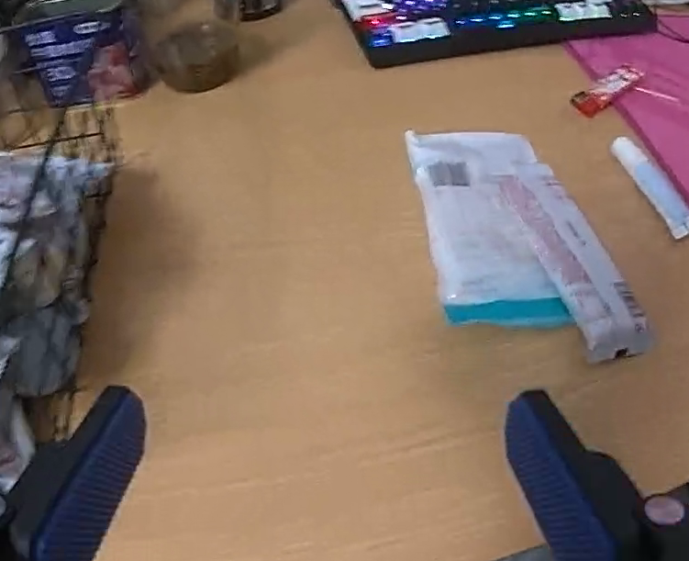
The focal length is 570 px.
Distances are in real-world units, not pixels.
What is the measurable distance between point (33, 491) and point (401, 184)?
308 millimetres

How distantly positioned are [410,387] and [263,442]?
0.253ft

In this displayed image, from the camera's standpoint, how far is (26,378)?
0.247 metres

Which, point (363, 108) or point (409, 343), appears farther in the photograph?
point (363, 108)

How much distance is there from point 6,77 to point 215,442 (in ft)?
1.049

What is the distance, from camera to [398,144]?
0.377 metres

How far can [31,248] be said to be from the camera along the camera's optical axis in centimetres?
24.1

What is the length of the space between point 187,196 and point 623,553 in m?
0.333

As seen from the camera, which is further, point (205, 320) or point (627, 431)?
point (205, 320)

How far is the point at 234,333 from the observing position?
29.6 cm

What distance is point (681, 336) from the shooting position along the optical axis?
0.940ft

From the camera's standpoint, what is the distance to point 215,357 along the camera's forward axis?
0.288 meters

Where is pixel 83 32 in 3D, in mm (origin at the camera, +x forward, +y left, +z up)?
(355, 194, 181)

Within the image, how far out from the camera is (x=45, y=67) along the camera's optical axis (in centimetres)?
37.5

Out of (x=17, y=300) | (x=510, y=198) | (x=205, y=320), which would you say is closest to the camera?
(x=17, y=300)

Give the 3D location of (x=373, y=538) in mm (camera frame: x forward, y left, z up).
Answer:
(235, -14, -117)

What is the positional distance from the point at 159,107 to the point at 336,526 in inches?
12.98

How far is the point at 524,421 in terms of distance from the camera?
0.108 meters

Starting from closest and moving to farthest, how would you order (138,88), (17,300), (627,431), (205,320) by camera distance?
(17,300), (627,431), (205,320), (138,88)

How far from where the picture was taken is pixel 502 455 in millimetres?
255

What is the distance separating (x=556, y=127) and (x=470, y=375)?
8.46 inches

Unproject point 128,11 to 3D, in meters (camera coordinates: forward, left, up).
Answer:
(0.361, 0.160, 0.197)
